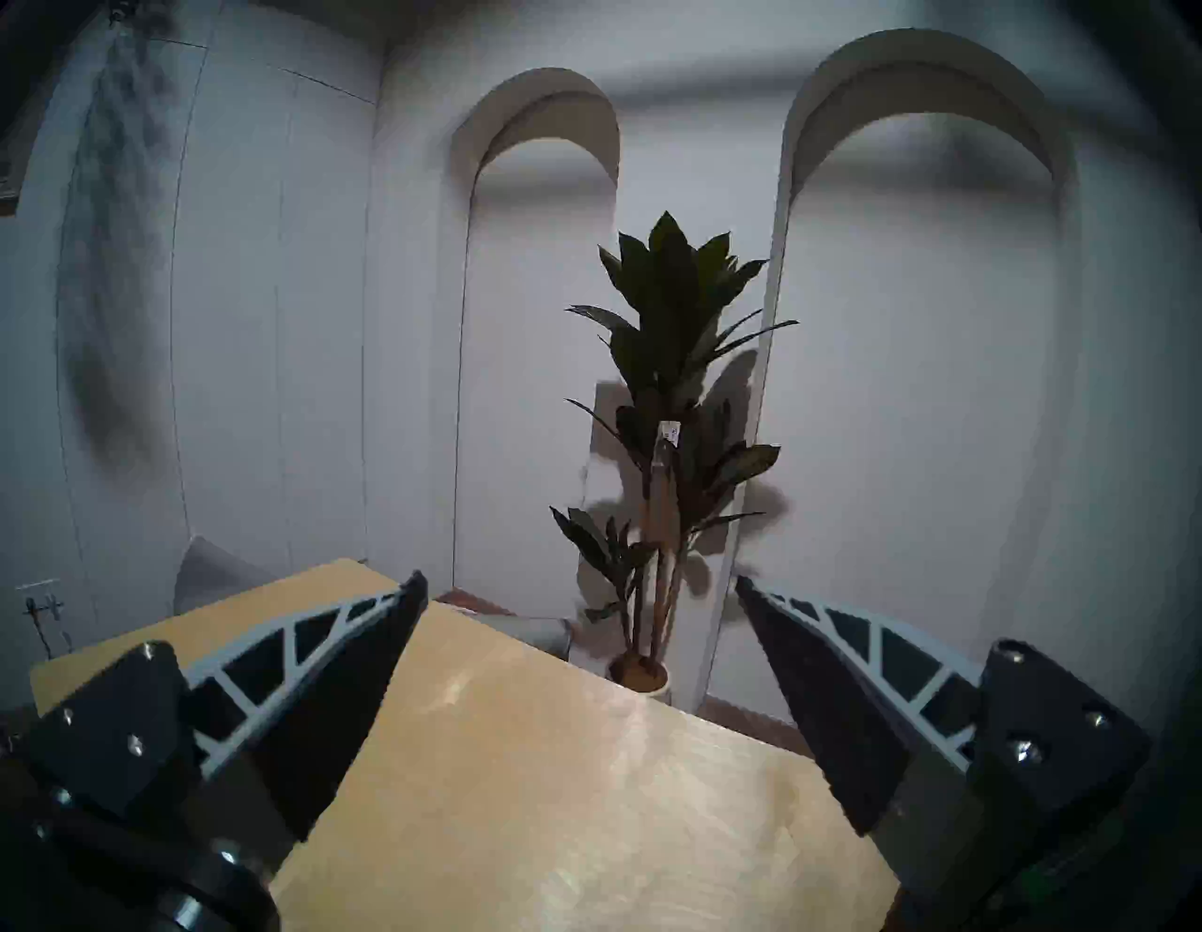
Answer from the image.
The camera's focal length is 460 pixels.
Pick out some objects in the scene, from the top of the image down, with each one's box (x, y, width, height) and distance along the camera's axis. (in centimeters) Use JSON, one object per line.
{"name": "green potted plant", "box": [552, 212, 245, 486], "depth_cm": 128.1}
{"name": "grey chair", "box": [173, 535, 399, 125], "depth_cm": 144.4}
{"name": "plant pot", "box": [607, 653, 63, 52], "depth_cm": 145.5}

